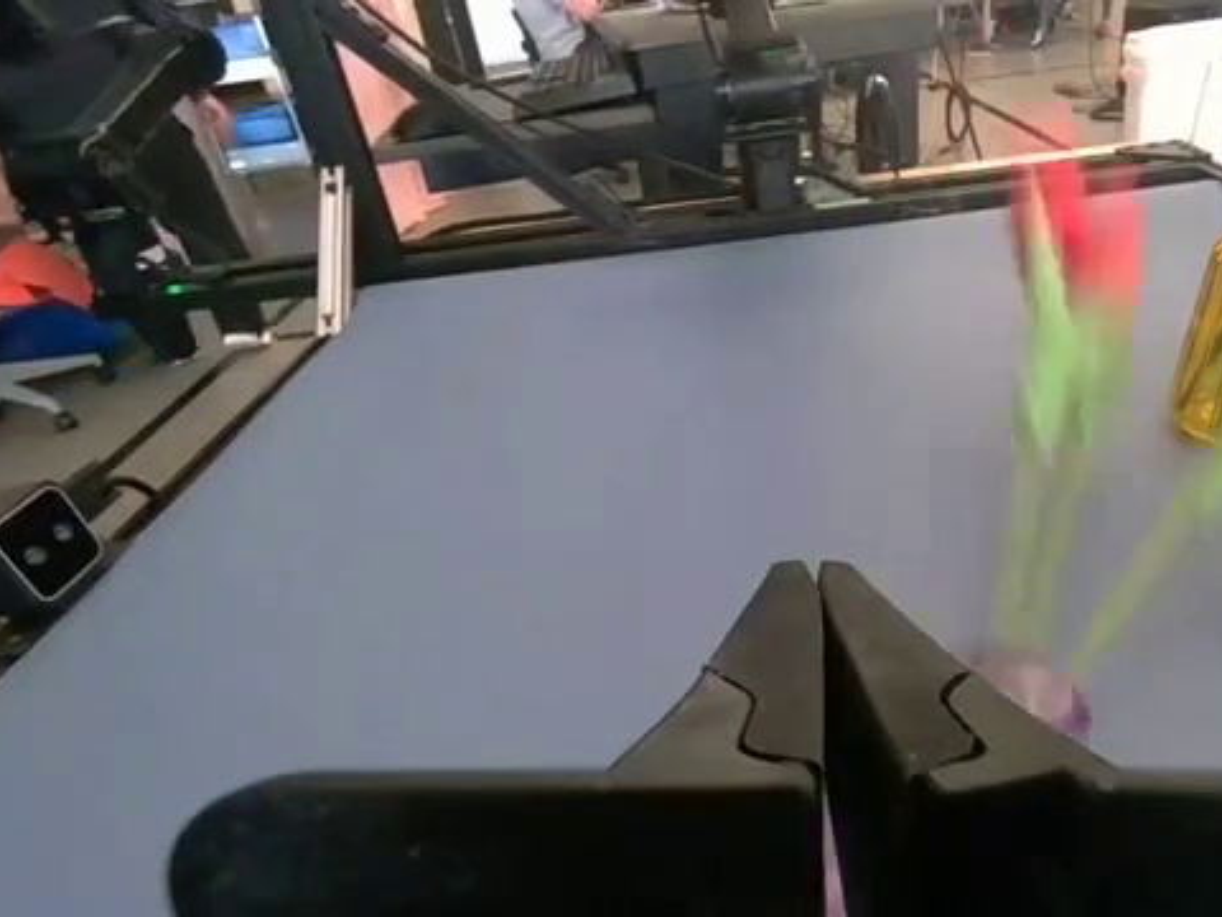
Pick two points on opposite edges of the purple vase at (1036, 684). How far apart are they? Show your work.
True size ≈ 4.2 cm
Opposite edges: (985, 650), (1091, 721)
Size in pixels = √((1091 - 985)² + (721 - 650)²) = 128 px
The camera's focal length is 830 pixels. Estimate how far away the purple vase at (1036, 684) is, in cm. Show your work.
Depth = focal length × true size / size in pixels = 830 × 4.2 / 128 = 27.2 cm
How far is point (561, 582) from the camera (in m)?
0.365
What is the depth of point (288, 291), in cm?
75.9
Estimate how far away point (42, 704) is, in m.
0.337
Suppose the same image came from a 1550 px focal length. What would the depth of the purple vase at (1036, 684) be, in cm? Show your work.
Depth = focal length × true size / size in pixels = 1550 × 4.2 / 128 = 50.9 cm
